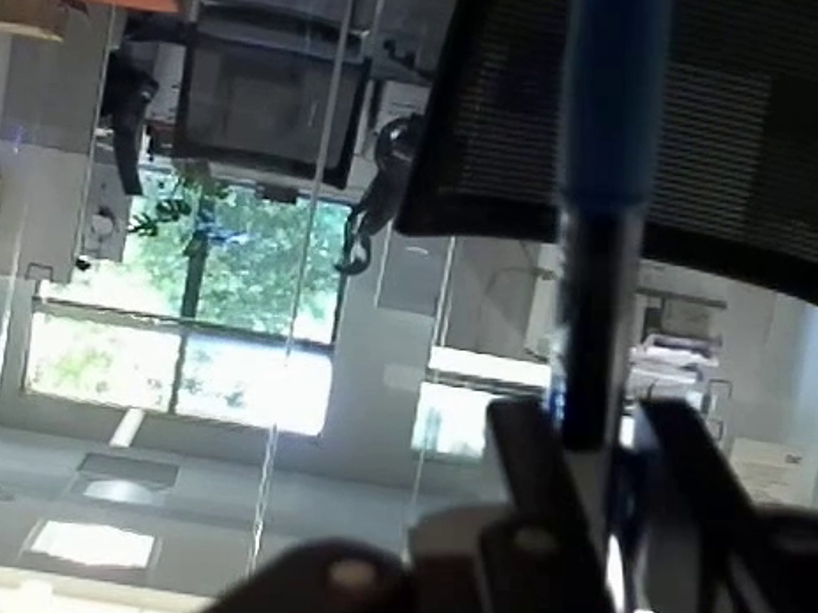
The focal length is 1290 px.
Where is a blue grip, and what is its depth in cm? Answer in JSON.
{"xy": [626, 7], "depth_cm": 15.2}
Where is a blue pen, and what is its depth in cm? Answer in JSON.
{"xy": [594, 324], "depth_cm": 16.1}
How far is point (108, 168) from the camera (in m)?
5.112
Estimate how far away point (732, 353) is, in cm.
460.1
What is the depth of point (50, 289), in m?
5.303
